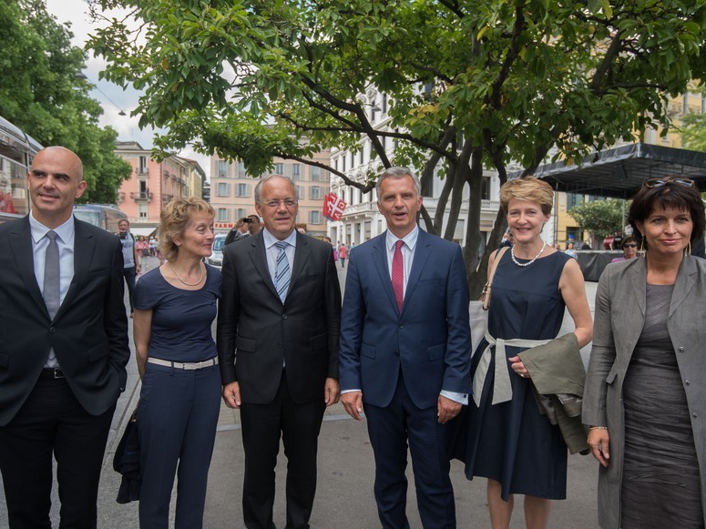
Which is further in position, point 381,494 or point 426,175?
point 426,175

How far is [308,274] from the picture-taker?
2.96 metres

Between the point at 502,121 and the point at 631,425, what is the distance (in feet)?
13.3

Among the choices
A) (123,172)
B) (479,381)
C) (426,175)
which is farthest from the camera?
(123,172)

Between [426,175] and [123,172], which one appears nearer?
[426,175]

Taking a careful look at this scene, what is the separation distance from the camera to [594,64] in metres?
7.29

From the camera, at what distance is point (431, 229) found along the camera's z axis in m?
7.23

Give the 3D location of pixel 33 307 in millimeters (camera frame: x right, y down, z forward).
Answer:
(-1365, 183, 2258)

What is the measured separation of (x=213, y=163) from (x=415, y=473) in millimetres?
75477

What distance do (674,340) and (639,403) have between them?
1.03 feet

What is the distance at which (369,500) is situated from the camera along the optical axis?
3.59 meters

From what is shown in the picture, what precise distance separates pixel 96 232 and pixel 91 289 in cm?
29

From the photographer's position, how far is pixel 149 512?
264 centimetres

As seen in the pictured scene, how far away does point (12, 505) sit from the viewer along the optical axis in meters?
2.34

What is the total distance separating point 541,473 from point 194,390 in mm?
1768

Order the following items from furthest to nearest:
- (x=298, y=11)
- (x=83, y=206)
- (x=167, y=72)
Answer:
1. (x=83, y=206)
2. (x=298, y=11)
3. (x=167, y=72)

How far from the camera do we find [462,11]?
247 inches

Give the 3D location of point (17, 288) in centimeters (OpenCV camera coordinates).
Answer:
(-142, 10, 224)

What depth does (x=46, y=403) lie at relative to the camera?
2307mm

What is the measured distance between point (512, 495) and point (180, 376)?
176 centimetres

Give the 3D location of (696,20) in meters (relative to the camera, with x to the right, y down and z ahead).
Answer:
(2.94, -2.09, 4.57)

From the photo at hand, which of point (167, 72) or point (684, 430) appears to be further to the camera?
point (167, 72)

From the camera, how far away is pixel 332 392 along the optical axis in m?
3.01
